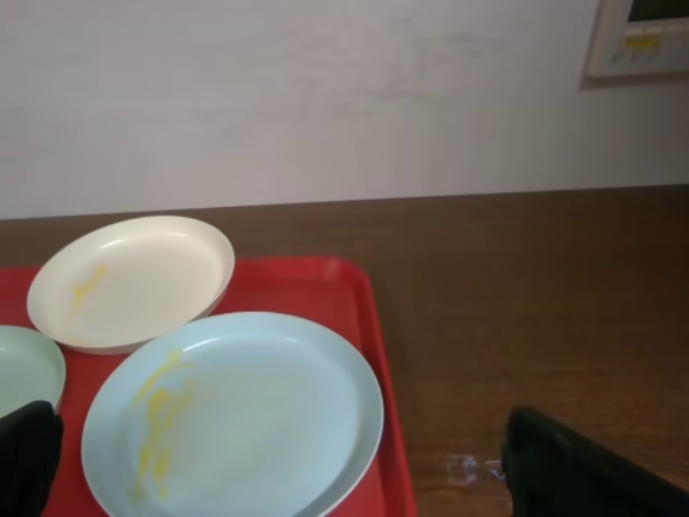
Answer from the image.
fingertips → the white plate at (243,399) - 23.7 cm
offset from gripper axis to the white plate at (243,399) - 2.6 cm left, 15.2 cm down
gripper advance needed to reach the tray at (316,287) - 31.6 cm
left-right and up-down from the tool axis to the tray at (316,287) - 3.3 cm right, 13.8 cm down
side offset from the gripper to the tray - 3.3 cm right
